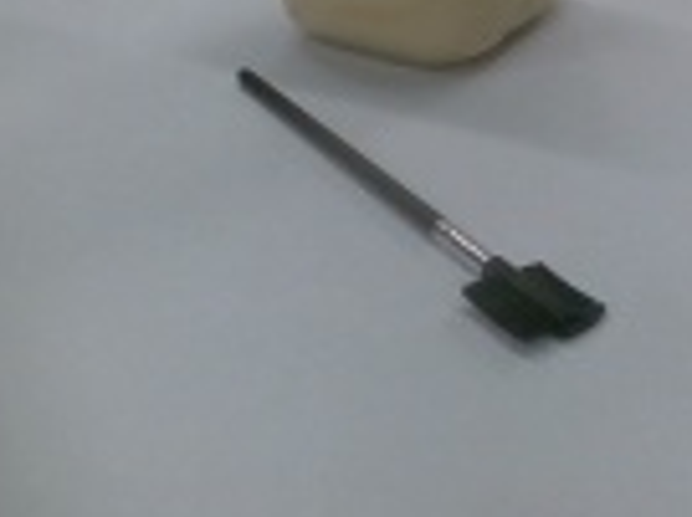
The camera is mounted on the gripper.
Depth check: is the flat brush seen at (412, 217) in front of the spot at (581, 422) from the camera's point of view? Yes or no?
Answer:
no
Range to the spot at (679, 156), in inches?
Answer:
It's roughly 12.3 inches from the lens.
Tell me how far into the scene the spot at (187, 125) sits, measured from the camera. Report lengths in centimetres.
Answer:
Close to 35.0 centimetres.
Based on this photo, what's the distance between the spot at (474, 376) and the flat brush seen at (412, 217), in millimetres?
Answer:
I get 63 millimetres.
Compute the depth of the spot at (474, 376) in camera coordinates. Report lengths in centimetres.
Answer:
Roughly 24.8 centimetres from the viewpoint.
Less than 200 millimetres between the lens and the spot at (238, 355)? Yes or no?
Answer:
no
